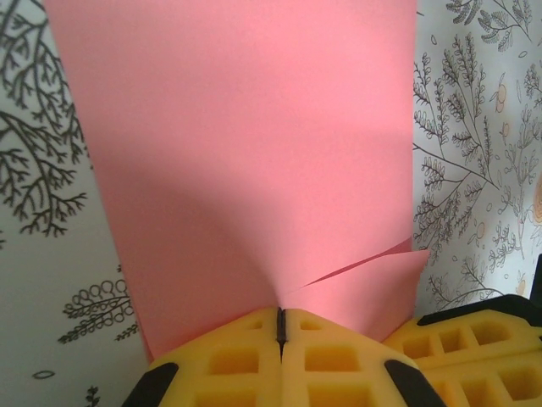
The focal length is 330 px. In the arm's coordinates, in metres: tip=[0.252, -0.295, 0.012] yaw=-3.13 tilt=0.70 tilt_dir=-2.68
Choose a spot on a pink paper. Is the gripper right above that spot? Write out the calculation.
Pink paper: at (247, 123)
Spot straight below the gripper: (276, 322)
Error right in the image ≈ -0.008 m
Error up in the image ≈ 0.055 m
Image right, in the arm's axes = (cos(yaw), sin(yaw)) = (cos(-3.13), sin(-3.13)) = (-1.000, -0.012)
Image up, in the arm's axes = (-sin(yaw), cos(yaw)) = (0.012, -1.000)
Move = error right · image right + error up · image up = -0.008 · (-1.000, -0.012) + 0.055 · (0.012, -1.000) = (0.009, -0.055) m
New position = tip + move = (0.252, -0.295) + (0.009, -0.055) = (0.261, -0.350) m
Distance to move = √(0.009² + (-0.055)²) = 0.056 m
Lined up (within 0.02 m)? 0.056 ≥ 0.02, so no
